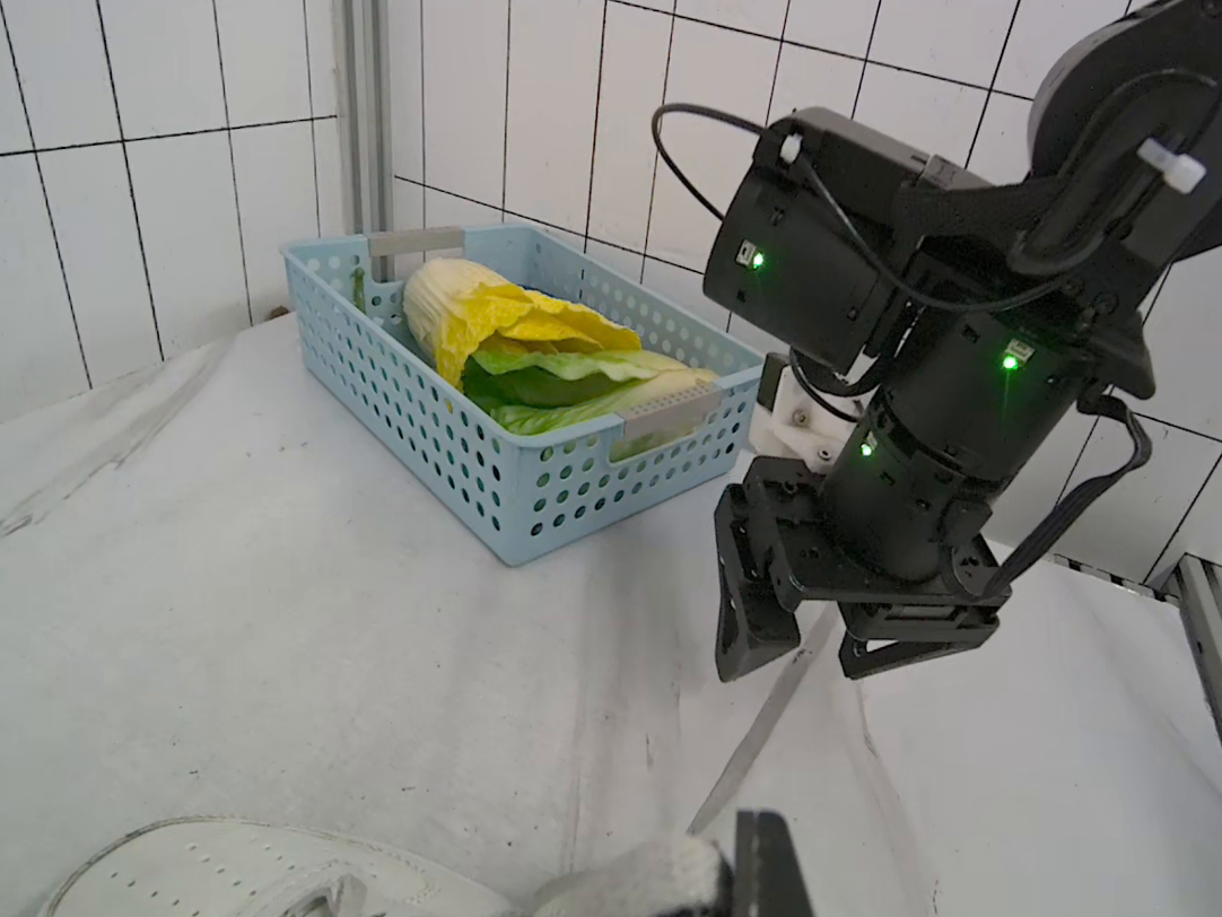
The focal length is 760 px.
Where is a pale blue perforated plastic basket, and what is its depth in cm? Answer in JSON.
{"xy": [530, 490], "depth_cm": 38.4}
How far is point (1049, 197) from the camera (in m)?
0.19
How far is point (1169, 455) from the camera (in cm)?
52.2
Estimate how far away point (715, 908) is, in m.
0.08
